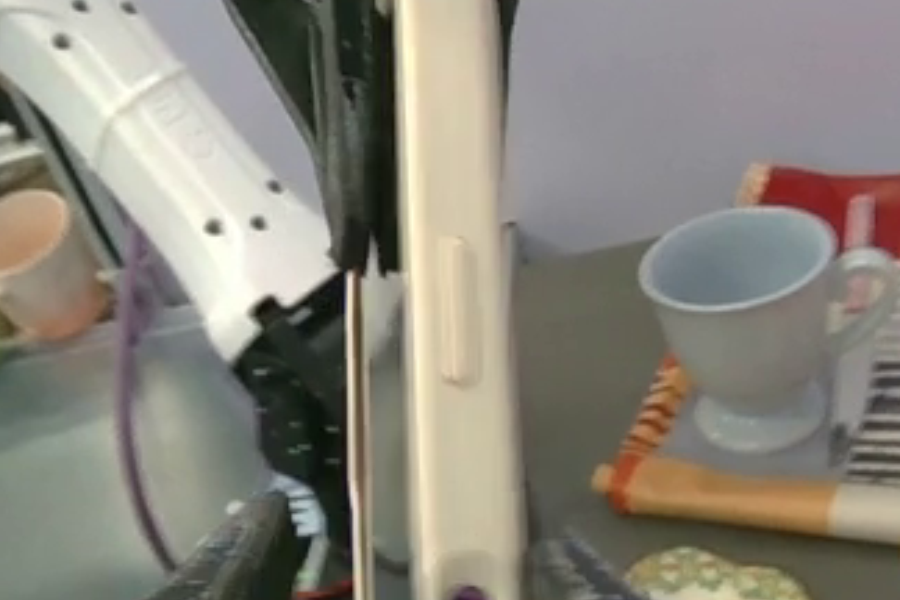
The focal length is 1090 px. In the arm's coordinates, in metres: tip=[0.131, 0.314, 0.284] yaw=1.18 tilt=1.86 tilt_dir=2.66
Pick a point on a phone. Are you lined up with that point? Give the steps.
Phone: at (445, 456)
Going straight down, the gripper lands: below the picture
Offset right in the picture: about 0.012 m
Offset up in the picture: about -0.021 m, ignoring height (the point only appears above the landing spot because of the viewpoint)
Picture right, in the arm's axes = (cos(yaw), sin(yaw)) = (cos(1.18), sin(1.18)) = (0.381, 0.925)
Picture up, in the arm's axes = (-sin(yaw), cos(yaw)) = (-0.925, 0.381)
Move = offset right * picture right + offset up * picture up = 0.012 * (0.381, 0.925) + (-0.021) * (-0.925, 0.381) = (0.024, 0.003) m
Target = tip + move = (0.131, 0.314) + (0.024, 0.003) = (0.155, 0.317) m
Length of the move = sqrt(0.024^2 + 0.003^2) = 0.024 m
Lined up (within 0.02 m)? 0.024 >= 0.02, so no
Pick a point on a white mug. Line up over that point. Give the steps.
White mug: at (729, 262)
Going straight down, the gripper lands: below the picture
Offset right in the picture: about 0.106 m
Offset up in the picture: about 0.353 m
Picture right, in the arm's axes = (cos(yaw), sin(yaw)) = (cos(1.18), sin(1.18)) = (0.381, 0.925)
Picture up, in the arm's axes = (-sin(yaw), cos(yaw)) = (-0.925, 0.381)
Move = offset right * picture right + offset up * picture up = 0.106 * (0.381, 0.925) + 0.353 * (-0.925, 0.381) = (-0.286, 0.233) m
Target = tip + move = (0.131, 0.314) + (-0.286, 0.233) = (-0.155, 0.547) m
Length of the move = sqrt((-0.286)^2 + 0.233^2) = 0.369 m
Already lined up (within 0.02 m)? 0.369 >= 0.02, so no
